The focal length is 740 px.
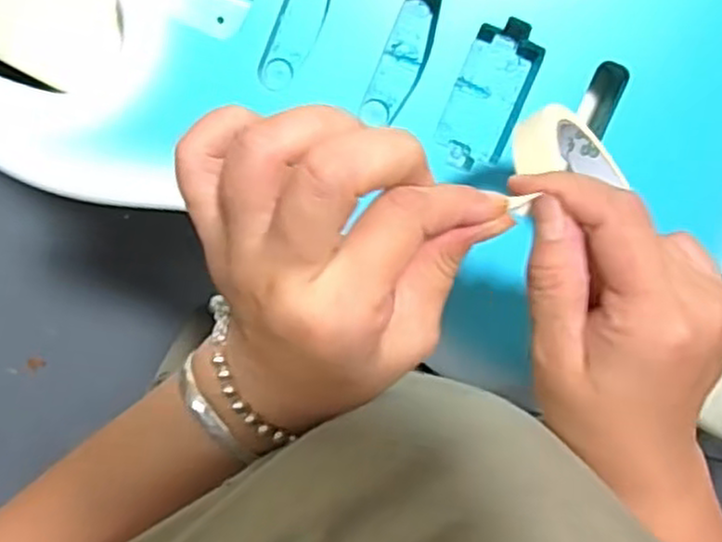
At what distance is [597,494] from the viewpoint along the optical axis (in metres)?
0.24

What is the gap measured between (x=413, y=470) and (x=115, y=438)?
0.13m

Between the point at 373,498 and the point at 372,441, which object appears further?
the point at 372,441

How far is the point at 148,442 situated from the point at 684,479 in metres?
0.20

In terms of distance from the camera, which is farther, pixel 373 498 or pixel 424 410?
pixel 424 410

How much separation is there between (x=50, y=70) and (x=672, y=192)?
370 millimetres

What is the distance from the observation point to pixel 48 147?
0.41m

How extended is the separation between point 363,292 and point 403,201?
0.03m

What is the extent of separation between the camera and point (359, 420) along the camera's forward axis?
256 millimetres

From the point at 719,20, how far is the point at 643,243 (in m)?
0.23

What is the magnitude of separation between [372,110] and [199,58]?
0.10 m

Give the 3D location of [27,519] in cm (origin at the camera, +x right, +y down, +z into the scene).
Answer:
(-12.8, 9.3, 29.9)

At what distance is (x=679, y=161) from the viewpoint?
16.42 inches

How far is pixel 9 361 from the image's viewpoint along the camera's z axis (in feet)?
4.49

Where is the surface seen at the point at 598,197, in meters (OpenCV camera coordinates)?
(0.077, -0.024, 0.236)

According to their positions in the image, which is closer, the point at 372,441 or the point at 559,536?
the point at 559,536

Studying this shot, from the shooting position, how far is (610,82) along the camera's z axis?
0.39 m

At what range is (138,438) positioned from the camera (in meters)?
0.29

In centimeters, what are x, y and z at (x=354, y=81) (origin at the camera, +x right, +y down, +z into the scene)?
(-0.4, -10.9, 41.1)

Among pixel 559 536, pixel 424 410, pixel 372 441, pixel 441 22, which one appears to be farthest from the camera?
pixel 441 22

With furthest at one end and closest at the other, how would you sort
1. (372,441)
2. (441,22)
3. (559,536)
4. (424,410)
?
1. (441,22)
2. (424,410)
3. (372,441)
4. (559,536)

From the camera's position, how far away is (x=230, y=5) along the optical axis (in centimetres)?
39.6

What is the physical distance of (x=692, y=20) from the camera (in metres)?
0.40
